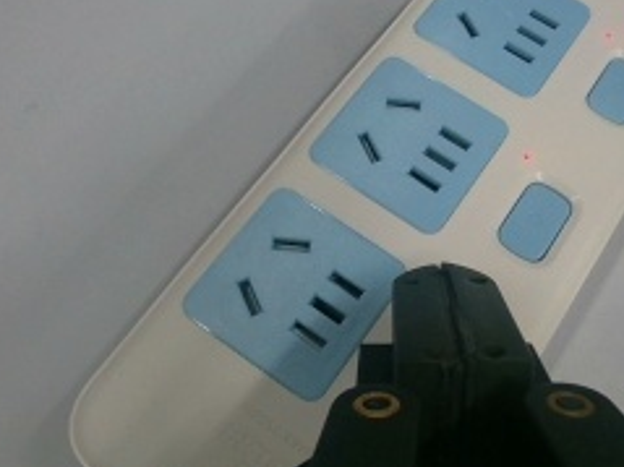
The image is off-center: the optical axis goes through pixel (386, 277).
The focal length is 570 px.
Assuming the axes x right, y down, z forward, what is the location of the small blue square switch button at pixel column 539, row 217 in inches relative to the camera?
[1.3, -0.5, 4.9]

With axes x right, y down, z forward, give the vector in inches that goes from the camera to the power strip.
[0.7, -1.1, 5.0]

